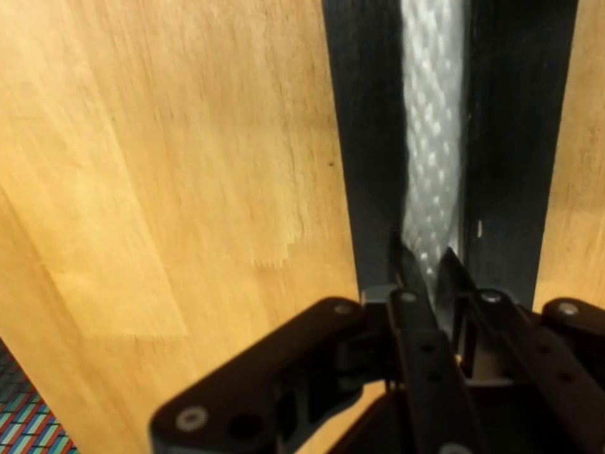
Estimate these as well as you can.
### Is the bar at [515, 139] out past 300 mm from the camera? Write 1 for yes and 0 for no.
0

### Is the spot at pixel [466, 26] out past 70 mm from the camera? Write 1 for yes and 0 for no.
1

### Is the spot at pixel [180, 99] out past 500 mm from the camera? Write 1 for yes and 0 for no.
0

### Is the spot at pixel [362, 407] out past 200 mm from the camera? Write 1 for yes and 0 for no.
1

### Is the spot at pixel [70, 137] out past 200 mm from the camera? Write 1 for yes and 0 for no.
1

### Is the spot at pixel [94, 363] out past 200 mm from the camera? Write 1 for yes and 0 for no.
1

